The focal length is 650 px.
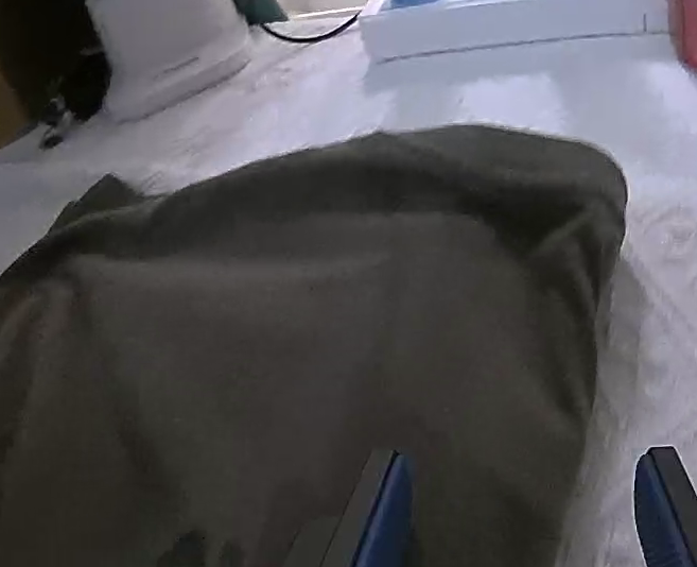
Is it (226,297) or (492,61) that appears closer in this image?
(226,297)

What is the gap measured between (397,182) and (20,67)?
1.251 ft

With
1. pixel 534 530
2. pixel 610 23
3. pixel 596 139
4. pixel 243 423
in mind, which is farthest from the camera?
pixel 610 23

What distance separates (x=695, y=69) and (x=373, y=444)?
21.6 centimetres

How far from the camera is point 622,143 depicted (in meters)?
0.226

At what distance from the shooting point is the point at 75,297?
23.1cm

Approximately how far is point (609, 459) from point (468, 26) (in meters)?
0.237

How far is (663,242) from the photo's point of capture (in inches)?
7.29

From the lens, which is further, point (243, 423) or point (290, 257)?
point (290, 257)

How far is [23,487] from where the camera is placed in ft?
0.585

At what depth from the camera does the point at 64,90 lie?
41.2 cm

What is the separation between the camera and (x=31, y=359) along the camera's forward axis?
215 millimetres

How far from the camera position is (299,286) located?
19.1 cm

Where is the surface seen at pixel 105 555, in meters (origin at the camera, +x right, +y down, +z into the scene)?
(-0.069, 0.070, 0.156)

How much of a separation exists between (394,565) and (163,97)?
1.124ft

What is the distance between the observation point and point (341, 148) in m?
0.215

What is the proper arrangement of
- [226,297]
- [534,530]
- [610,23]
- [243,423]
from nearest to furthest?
[534,530] < [243,423] < [226,297] < [610,23]

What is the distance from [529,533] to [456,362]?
0.148 feet

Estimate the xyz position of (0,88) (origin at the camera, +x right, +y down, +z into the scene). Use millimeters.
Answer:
(-261, -136, 413)

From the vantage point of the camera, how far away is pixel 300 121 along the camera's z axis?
1.031ft

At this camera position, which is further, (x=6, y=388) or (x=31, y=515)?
(x=6, y=388)

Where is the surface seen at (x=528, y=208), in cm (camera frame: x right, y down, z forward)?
(5.0, -2.1, 17.7)

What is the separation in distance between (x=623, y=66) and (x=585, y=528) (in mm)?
214
